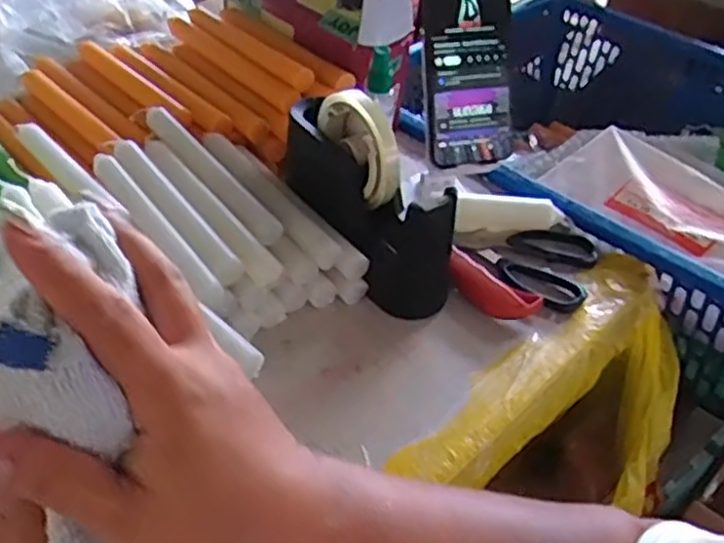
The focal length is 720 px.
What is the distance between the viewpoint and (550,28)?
3.489 feet

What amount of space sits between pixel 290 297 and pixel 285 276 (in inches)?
0.68

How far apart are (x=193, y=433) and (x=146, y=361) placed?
0.029 m

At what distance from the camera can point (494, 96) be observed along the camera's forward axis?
0.604 metres

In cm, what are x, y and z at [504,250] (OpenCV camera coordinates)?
(12.3, -1.8, 62.4)

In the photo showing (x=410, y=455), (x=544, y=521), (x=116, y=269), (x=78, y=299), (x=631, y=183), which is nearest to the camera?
(x=78, y=299)

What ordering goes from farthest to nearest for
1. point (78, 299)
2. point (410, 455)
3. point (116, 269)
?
point (410, 455)
point (116, 269)
point (78, 299)

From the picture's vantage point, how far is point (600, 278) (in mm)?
601

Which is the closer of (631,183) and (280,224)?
(280,224)

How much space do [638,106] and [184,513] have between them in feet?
3.263

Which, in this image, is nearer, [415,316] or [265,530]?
[265,530]

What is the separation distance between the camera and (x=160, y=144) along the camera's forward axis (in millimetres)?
629

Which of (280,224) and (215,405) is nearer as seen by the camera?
(215,405)

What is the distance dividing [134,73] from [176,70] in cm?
4.5

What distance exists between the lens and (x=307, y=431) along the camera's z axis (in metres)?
0.479

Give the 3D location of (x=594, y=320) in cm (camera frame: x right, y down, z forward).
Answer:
(18.3, 3.8, 56.8)

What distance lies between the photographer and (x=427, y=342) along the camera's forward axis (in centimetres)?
54.4

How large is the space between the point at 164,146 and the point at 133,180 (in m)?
0.058

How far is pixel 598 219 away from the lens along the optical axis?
0.645m

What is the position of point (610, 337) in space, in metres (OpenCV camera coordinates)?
(0.196, 0.052, 0.572)

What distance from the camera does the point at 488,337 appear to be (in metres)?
0.551

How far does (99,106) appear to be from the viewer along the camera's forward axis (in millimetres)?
715

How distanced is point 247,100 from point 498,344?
1.135 feet
